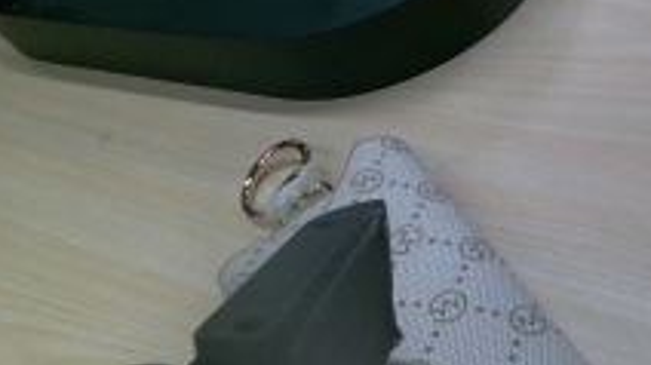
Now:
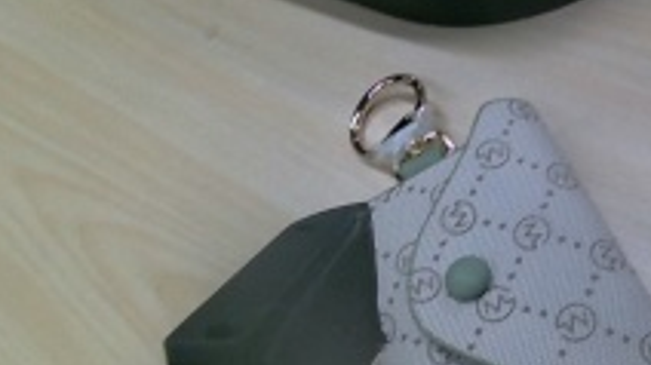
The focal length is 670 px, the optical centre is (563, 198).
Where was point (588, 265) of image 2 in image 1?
[457, 258]
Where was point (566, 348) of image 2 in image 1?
[439, 328]
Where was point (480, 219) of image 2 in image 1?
hidden
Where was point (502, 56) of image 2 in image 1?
[381, 115]
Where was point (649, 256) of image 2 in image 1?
[526, 259]
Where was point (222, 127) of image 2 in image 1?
[115, 216]
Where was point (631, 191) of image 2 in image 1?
[505, 208]
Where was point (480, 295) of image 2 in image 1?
hidden
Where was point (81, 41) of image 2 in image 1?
out of view
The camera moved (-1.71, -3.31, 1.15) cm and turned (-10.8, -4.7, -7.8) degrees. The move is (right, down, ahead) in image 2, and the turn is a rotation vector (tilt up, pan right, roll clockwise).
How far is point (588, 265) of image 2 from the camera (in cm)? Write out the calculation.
In image 1: (457, 258)
Lens distortion: small
Corrected for the turn = (457, 258) rotated by (10.8, 4.7, 7.8) degrees = (514, 121)
Shift in y = 121 - 265 = -144 px
Pixels from centre = 121 - 198 = -77 px
Depth = (focal length * move down - pixels from centre * move ahead) / shift = (670 * (-3.31) - (-77) * 1.15) / (-144) = (-2217.7 - (-88.55)) / (-144) = -2129.15 / (-144) = 14.8 cm
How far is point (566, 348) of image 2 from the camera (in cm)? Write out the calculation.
In image 1: (439, 328)
Lens distortion: small
Corrected for the turn = (439, 328) rotated by (10.8, 4.7, 7.8) degrees = (489, 186)
Shift in y = 186 - 348 = -162 px
Pixels from centre = 186 - 198 = -12 px
Depth = (focal length * move down - pixels from centre * move ahead) / shift = (670 * (-3.31) - (-12) * 1.15) / (-162) = (-2217.7 - (-13.8)) / (-162) = -2203.9 / (-162) = 13.6 cm
